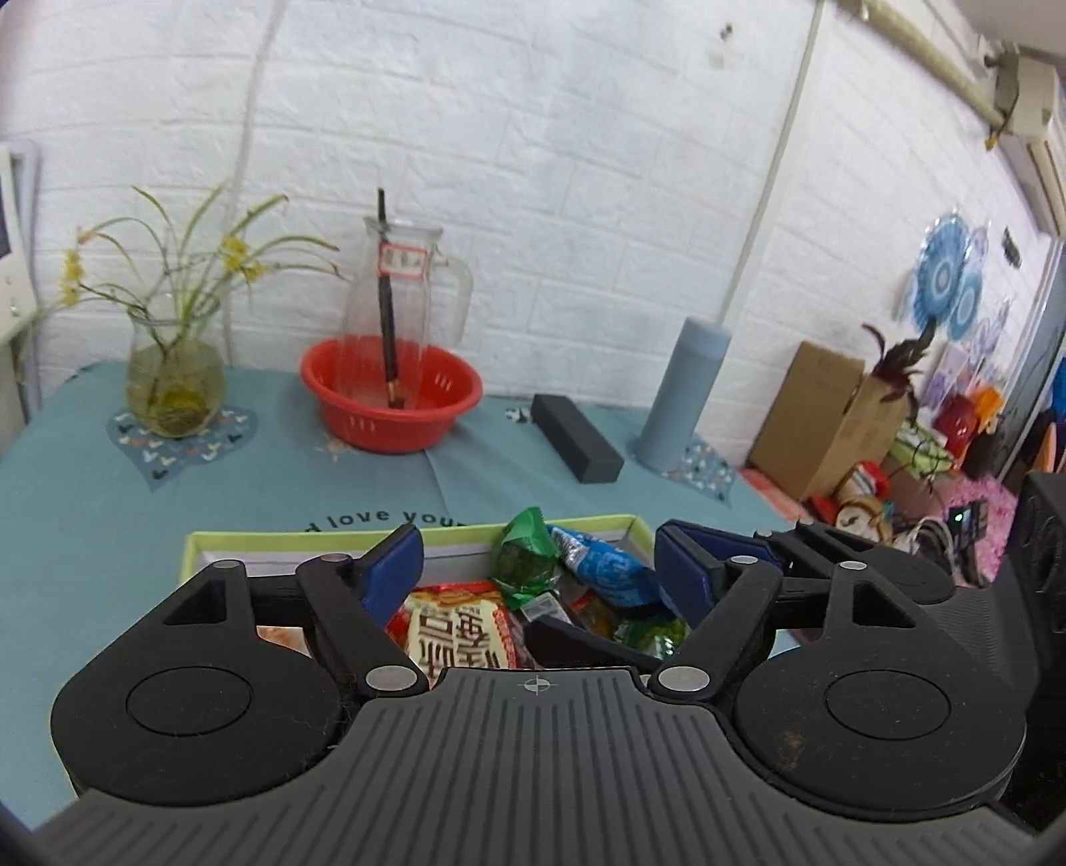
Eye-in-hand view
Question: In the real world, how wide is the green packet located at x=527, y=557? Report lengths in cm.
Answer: 4.0

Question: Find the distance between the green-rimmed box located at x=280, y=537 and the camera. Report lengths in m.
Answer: 0.227

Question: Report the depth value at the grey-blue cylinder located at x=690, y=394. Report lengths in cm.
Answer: 55.8

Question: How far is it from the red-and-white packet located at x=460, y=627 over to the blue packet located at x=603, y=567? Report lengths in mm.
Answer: 95

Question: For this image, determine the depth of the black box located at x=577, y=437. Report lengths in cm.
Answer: 55.3

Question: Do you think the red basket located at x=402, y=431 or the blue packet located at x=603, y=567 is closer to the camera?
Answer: blue packet

